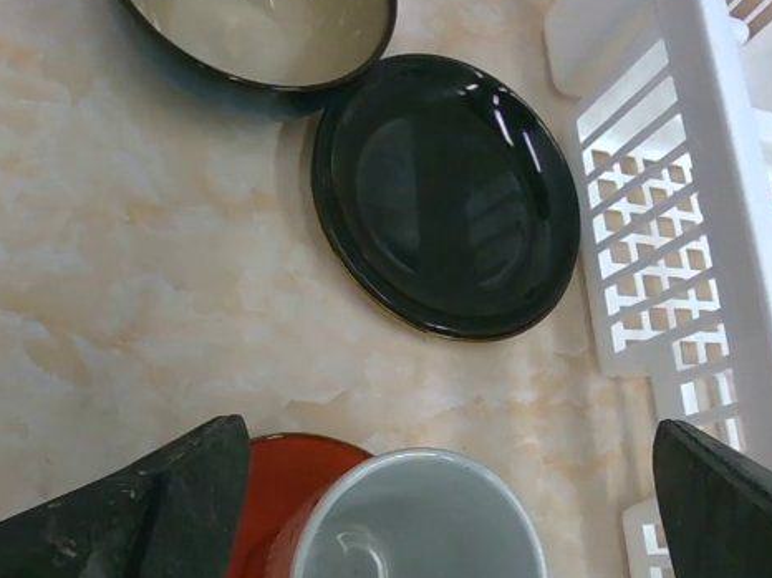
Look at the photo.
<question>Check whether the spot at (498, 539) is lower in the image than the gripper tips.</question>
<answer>yes</answer>
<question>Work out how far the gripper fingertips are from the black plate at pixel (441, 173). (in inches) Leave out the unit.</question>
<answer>9.6</answer>
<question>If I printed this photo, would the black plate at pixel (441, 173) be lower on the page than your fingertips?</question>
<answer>no</answer>
